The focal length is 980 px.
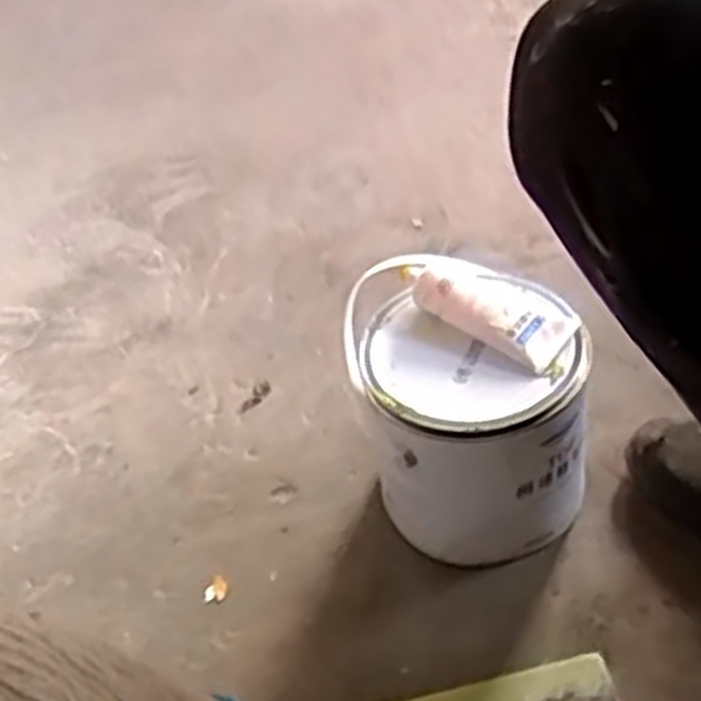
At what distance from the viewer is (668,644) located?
653 millimetres

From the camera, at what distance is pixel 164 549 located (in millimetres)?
767

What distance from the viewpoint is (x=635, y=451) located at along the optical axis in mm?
739

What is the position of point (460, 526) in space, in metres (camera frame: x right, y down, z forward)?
(0.076, 0.122, 0.671)

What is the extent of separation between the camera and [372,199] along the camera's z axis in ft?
3.56

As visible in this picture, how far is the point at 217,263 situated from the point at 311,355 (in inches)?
6.39

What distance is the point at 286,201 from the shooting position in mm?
1065

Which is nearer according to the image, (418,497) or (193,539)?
(418,497)

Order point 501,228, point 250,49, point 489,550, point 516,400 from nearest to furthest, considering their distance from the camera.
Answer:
point 516,400 < point 489,550 < point 501,228 < point 250,49

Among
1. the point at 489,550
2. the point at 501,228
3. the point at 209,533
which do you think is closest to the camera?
the point at 489,550

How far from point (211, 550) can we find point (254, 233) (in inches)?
15.06

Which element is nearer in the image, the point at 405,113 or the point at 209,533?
the point at 209,533

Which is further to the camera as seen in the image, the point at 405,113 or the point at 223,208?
the point at 405,113

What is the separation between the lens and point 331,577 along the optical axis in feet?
2.40

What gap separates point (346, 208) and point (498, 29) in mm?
439

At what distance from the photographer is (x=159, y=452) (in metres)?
0.84

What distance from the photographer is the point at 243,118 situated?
1.16 meters

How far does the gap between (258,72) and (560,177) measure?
0.85 metres

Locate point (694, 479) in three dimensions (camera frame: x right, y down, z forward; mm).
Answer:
(251, 94, 702)

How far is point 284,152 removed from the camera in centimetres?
115.2

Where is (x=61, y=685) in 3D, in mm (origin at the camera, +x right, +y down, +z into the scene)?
(-38, 44, 128)

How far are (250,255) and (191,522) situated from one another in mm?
319

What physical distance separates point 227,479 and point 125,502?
0.09 metres
